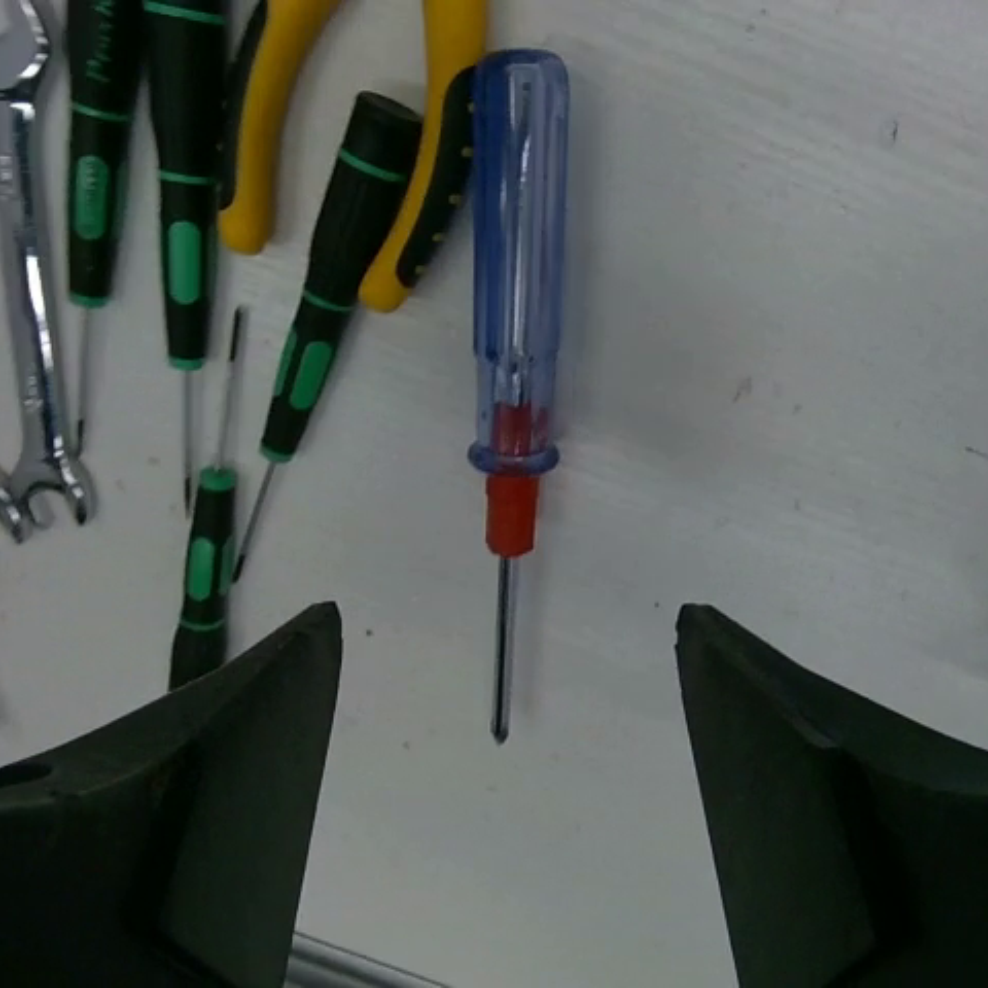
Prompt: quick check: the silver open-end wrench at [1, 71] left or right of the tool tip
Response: left

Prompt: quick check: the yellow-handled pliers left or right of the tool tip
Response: left

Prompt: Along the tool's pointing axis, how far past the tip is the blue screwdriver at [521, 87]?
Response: approx. 3.8 inches

